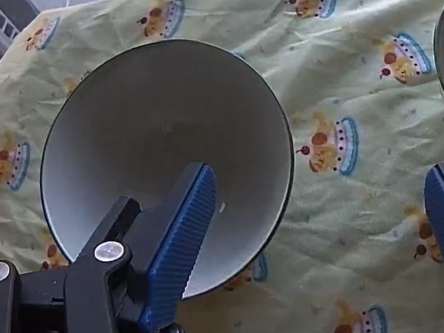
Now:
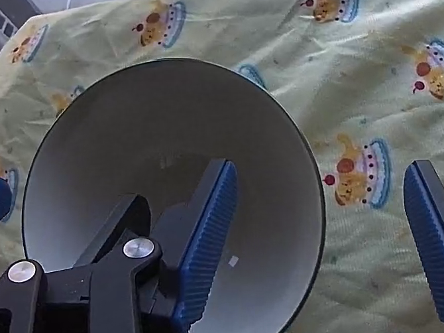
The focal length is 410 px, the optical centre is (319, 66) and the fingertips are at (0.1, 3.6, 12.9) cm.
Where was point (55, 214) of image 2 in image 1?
[69, 173]
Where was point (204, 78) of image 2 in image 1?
[204, 60]
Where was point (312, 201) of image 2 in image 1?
[284, 172]
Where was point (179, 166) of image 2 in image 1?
[178, 134]
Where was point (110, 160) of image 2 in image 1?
[118, 127]
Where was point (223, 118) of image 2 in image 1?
[216, 90]
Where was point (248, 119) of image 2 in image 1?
[239, 97]
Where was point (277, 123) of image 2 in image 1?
[263, 101]
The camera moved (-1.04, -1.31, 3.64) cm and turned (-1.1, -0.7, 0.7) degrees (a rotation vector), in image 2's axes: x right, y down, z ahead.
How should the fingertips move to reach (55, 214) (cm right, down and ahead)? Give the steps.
Same point in image 1: (69, 173)
Lens distortion: too large to triangulate
Depth ≈ 13.9 cm
Right of the camera ≈ -11.2 cm
Down from the camera ≈ 6.3 cm
Offset = (right, down, depth) - fingertips = (-11.2, 6.3, 13.9) - (0.1, 3.6, 12.9) = (-11.3, 2.7, 1.0) cm
Between the fingers? no
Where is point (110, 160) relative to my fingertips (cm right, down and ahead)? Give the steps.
Same point in image 1: (118, 127)
Lens distortion: too large to triangulate
Depth ≈ 16.2 cm
Right of the camera ≈ -9.3 cm
Down from the camera ≈ 4.1 cm
Offset = (right, down, depth) - fingertips = (-9.3, 4.1, 16.2) - (0.1, 3.6, 12.9) = (-9.4, 0.5, 3.3) cm
Between the fingers? no
